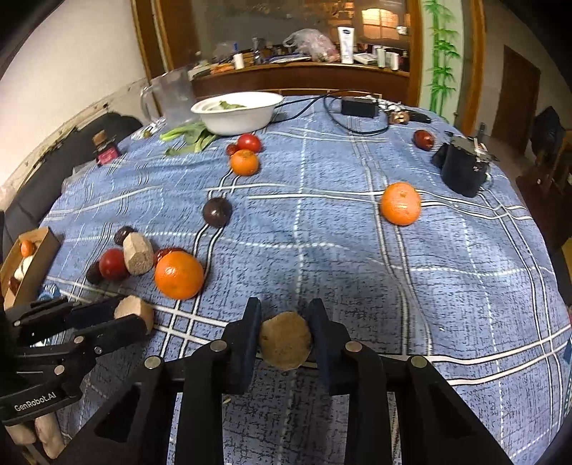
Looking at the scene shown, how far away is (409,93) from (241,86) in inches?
27.60

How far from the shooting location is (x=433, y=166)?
0.228 meters

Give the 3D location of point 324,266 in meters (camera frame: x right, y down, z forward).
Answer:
(0.028, 0.013, 0.145)

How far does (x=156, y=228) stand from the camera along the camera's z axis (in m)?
0.196

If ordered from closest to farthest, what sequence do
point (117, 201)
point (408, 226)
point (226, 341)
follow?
1. point (226, 341)
2. point (408, 226)
3. point (117, 201)

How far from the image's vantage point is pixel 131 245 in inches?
6.03

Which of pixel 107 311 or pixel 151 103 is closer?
pixel 107 311

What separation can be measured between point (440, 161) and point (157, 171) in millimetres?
391

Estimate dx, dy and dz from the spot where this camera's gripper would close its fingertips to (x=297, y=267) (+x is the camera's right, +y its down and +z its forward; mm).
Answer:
(9, -23, 21)

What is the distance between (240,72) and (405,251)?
984 millimetres

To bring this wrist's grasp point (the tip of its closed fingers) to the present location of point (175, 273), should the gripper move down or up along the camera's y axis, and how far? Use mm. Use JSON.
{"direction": "up", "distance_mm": 20}

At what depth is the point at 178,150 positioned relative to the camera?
0.307m

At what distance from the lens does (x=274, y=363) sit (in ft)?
0.313

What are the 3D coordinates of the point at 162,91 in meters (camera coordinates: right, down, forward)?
(-0.242, -0.312, 0.309)

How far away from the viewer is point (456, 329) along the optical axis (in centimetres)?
10.3

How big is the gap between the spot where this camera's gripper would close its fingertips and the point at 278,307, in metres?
0.005

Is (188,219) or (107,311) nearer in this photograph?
(107,311)

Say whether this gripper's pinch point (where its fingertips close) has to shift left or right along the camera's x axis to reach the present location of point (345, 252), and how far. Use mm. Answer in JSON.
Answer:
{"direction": "right", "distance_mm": 42}

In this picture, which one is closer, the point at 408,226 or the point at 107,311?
the point at 107,311

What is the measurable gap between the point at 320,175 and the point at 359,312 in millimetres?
148

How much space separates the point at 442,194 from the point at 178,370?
26.3 cm

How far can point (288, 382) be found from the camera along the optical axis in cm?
10.2

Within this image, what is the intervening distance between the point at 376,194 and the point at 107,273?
10.16 inches

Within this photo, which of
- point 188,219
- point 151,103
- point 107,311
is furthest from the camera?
point 151,103

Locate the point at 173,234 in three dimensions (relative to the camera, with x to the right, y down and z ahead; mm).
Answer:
(-102, -12, 188)

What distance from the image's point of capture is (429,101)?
0.623 m

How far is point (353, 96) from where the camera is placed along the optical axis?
652 millimetres
